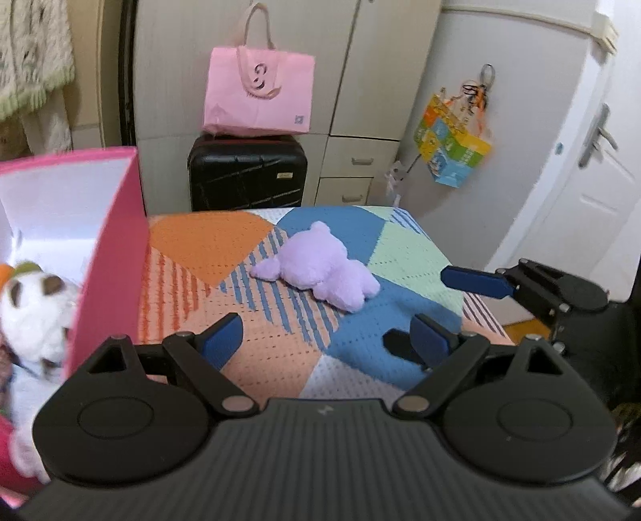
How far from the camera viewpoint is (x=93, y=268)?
12.8cm

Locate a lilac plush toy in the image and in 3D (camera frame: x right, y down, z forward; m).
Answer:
[321, 269], at (-0.002, 0.021, 0.275)

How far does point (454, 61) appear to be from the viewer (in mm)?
856

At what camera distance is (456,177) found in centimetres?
85.3

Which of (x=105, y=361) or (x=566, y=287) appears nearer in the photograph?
(x=105, y=361)

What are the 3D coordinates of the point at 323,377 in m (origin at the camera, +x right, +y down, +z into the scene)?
(0.000, 0.105, 0.226)

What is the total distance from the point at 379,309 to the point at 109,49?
1.163 meters

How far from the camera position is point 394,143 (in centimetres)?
120.0

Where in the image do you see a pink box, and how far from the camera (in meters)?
(108, 257), 0.155 meters

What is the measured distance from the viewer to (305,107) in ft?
2.678

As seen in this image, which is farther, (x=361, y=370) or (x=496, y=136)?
(x=496, y=136)

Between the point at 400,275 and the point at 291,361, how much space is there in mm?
167

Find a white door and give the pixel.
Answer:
[593,168]

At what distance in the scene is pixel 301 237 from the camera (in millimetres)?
300

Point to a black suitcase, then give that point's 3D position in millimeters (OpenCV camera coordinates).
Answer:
(248, 176), at (-211, -201, 819)

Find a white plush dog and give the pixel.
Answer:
(36, 309)

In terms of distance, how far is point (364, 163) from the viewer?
122.3 cm

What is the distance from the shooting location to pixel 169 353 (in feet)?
0.261

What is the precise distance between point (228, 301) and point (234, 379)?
0.255 ft

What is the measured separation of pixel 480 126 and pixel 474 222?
12.12 inches

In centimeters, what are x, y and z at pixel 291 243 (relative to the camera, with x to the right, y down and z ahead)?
(-3.1, -0.4, 29.5)

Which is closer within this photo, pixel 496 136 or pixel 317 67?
pixel 496 136

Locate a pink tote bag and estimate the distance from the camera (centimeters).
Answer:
(259, 96), 76.5 centimeters
